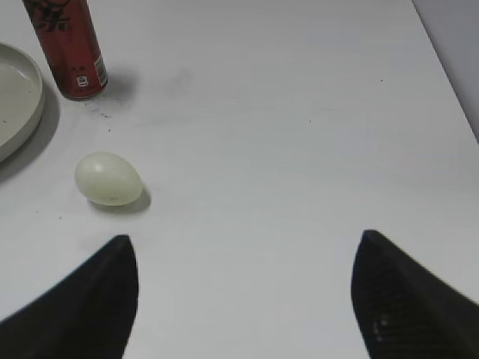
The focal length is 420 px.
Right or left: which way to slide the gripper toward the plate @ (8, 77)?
left
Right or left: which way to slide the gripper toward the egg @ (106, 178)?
left
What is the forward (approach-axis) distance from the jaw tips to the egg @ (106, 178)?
0.223 m
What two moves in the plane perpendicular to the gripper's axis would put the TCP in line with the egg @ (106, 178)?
left 0.113 m and down 0.071 m
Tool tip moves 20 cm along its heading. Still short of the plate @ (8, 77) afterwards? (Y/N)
Y
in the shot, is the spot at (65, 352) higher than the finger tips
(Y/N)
N
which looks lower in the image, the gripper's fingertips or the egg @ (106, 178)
the gripper's fingertips
